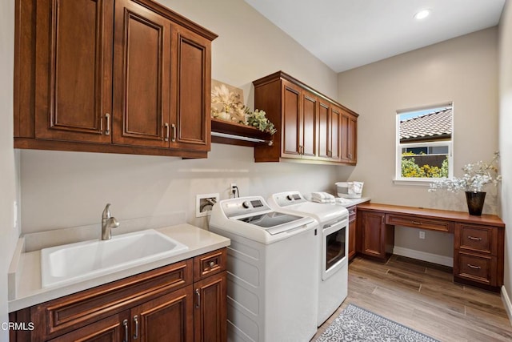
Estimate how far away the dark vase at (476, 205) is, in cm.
287.3
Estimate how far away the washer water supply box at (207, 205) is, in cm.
210.4
